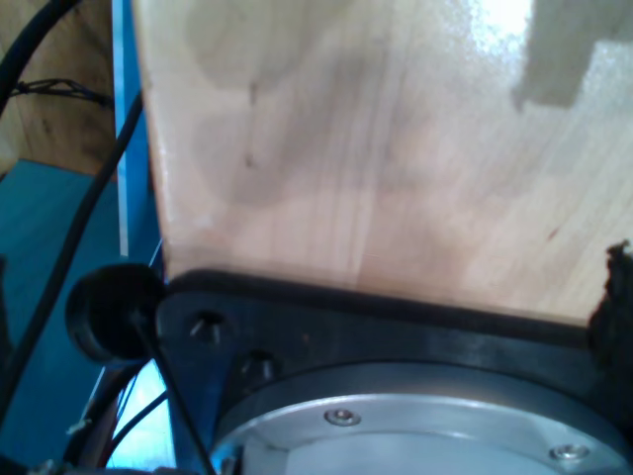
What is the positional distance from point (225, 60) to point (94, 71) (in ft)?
3.569

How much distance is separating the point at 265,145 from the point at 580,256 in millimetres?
64

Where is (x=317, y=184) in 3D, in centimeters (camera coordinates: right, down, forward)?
(0.1, -1.1, 11.2)

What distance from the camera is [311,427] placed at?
0.145m

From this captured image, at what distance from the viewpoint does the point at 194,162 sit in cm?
11.2

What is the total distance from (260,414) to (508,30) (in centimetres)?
9.9

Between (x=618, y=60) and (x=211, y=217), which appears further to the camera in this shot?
(x=211, y=217)

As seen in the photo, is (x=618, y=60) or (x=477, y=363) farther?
(x=477, y=363)

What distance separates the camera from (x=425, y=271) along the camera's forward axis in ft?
0.411

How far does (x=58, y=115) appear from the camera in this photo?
117.1 centimetres

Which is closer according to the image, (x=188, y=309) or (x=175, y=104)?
(x=175, y=104)

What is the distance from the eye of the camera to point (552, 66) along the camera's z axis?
9.2 centimetres

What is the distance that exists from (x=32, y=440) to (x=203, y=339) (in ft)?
3.325

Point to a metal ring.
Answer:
(415, 427)

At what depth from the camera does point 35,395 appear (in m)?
1.045

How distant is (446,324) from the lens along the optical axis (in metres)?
0.131

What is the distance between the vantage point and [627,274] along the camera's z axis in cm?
12.3

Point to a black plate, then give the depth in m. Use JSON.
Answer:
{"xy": [396, 332], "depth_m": 0.133}

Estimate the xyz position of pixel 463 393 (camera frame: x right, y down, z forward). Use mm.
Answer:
(32, 33, 130)
